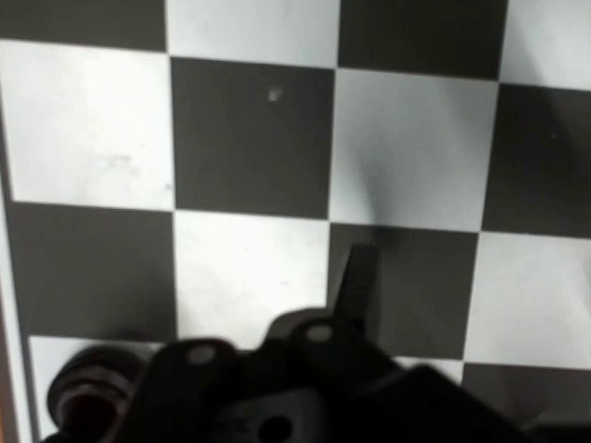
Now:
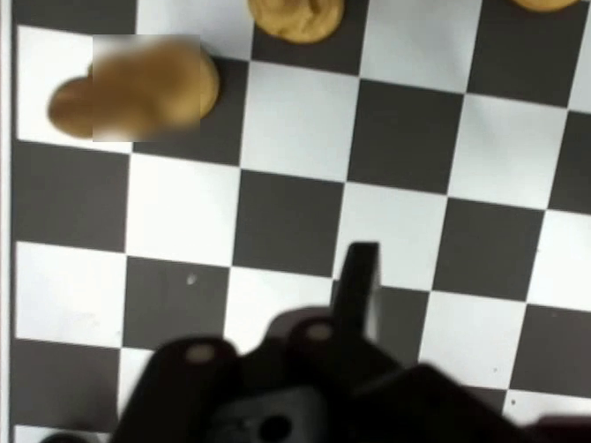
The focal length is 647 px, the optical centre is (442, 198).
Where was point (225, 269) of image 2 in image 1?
[327, 72]
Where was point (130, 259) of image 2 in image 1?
[175, 62]
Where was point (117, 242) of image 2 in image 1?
[155, 37]
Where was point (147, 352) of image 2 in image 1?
[214, 217]
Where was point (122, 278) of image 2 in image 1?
[165, 96]
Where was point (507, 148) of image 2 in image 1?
out of view
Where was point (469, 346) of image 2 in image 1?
out of view
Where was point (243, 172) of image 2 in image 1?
out of view
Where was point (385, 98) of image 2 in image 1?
out of view
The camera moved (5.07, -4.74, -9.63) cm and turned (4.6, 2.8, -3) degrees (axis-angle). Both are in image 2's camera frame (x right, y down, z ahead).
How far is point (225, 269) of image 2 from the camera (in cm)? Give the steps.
Same point in image 1: (327, 72)
Lens distortion: small
Without the rotation = (327, 72) rotated by (-4.6, -2.8, 3) degrees = (301, 118)
Disparity in y = 118 - 269 = -151 px
Pixels from centre = 118 - 198 = -80 px
Depth = (focal length * move down - pixels from centre * move ahead) / disparity = (647 * (-4.74) - (-80) * (-9.63)) / (-151) = (-3066.78 - 770.4) / (-151) = -3837.18 / (-151) = 25.4 cm
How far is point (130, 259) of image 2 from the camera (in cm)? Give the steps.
Same point in image 1: (175, 62)
Lens distortion: small
Without the rotation = (175, 62) rotated by (-4.6, -2.8, 3) degrees = (148, 99)
Disparity in y = 99 - 259 = -160 px
Pixels from centre = 99 - 198 = -99 px
Depth = (focal length * move down - pixels from centre * move ahead) / disparity = (647 * (-4.74) - (-99) * (-9.63)) / (-160) = (-3066.78 - 953.37) / (-160) = -4020.15 / (-160) = 25.1 cm
